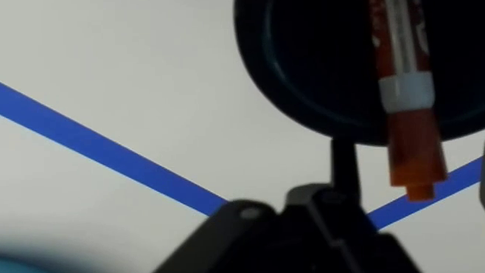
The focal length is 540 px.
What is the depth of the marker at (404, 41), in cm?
16.9
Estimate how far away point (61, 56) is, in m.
0.270
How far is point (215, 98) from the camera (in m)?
0.297
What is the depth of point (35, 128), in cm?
30.7
